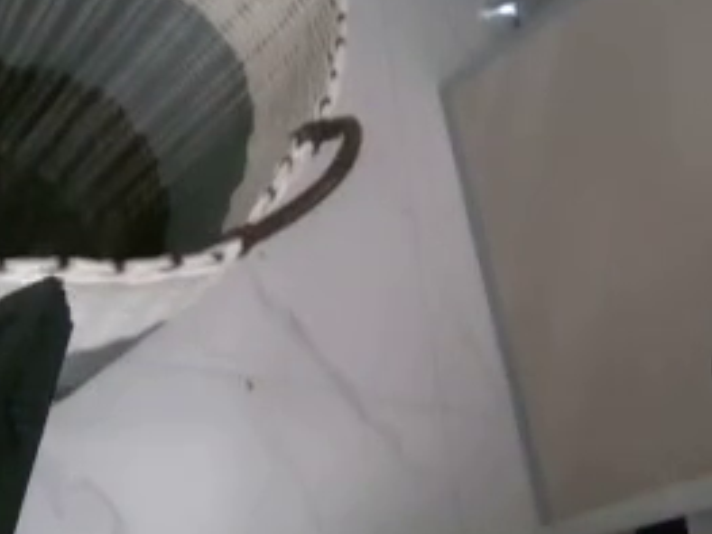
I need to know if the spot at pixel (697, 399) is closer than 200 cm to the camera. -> yes
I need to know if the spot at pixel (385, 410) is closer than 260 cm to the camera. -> yes
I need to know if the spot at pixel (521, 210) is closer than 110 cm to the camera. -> no
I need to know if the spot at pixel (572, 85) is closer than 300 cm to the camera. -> yes
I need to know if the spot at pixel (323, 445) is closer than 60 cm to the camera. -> no
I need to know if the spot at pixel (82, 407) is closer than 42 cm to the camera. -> no
